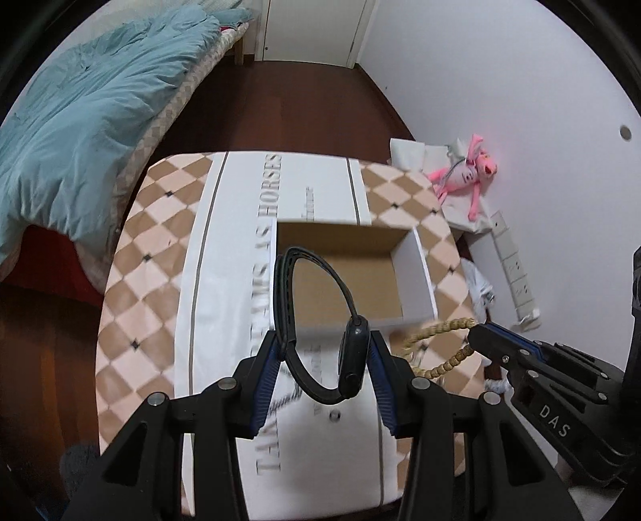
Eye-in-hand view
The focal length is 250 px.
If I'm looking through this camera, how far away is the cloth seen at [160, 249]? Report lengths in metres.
0.293 m
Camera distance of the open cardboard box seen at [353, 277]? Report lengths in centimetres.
33.1 cm
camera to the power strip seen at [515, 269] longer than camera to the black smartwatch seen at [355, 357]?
yes
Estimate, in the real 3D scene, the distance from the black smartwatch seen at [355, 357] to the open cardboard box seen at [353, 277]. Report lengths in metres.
0.228 m
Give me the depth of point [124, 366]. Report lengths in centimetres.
21.8 cm
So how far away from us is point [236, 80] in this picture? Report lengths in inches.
52.1 in
